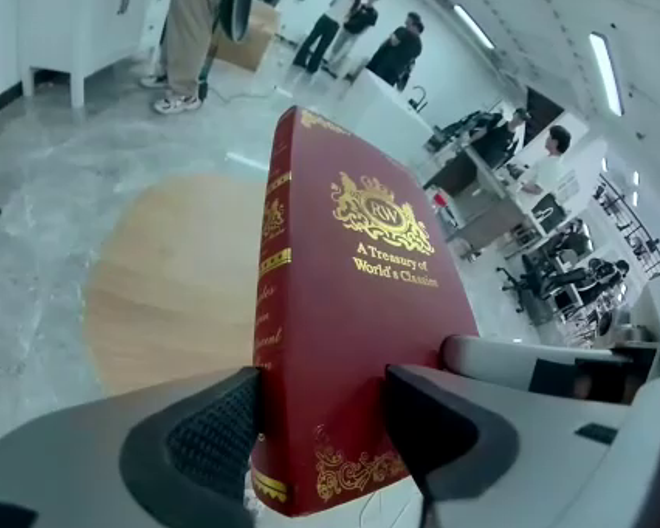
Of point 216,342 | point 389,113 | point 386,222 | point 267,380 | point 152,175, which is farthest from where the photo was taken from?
point 389,113

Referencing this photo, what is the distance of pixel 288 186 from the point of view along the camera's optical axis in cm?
11.6

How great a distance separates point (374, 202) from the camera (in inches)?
5.62

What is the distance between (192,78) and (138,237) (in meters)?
1.33

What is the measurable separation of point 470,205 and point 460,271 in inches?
25.95

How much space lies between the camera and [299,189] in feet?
0.39

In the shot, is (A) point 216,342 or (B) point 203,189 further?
(B) point 203,189

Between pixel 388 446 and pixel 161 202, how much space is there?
469 millimetres

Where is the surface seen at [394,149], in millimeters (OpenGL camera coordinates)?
(731, 1286, -2425)

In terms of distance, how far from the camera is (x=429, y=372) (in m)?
0.09

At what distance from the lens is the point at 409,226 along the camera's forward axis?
152mm

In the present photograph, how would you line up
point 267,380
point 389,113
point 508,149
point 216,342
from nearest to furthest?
point 267,380 < point 216,342 < point 389,113 < point 508,149

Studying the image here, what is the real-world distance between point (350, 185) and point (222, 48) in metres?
2.79

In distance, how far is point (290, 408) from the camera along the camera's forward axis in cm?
8.0

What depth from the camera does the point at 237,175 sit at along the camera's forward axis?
113.2 cm

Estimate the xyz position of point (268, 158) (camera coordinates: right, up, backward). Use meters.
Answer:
(-0.379, 0.657, -1.349)

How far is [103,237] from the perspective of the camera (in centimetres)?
61.8

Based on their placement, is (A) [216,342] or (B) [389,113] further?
(B) [389,113]

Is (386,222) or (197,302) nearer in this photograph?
(386,222)

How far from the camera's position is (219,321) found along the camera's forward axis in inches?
12.96

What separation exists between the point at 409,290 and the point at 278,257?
0.248 feet

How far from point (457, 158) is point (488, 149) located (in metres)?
0.74

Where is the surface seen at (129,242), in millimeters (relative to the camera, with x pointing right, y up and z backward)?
(-315, 32, -298)
